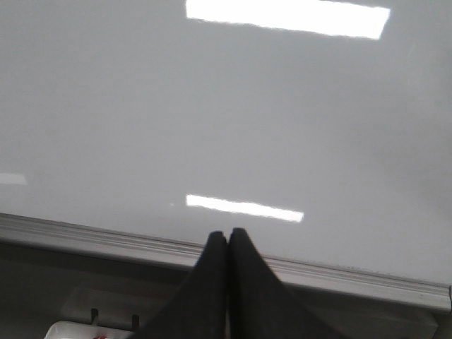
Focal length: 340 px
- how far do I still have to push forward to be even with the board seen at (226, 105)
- I'd say 178 millimeters.
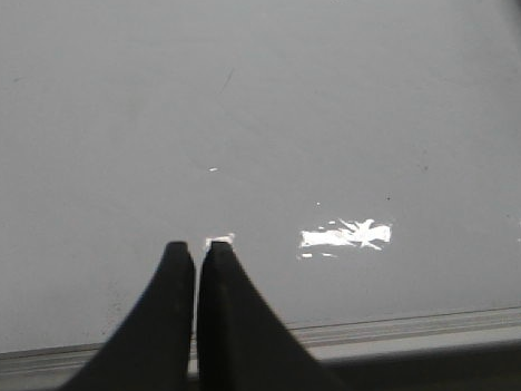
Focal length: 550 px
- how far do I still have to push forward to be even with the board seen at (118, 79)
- I'd say 182 millimeters.
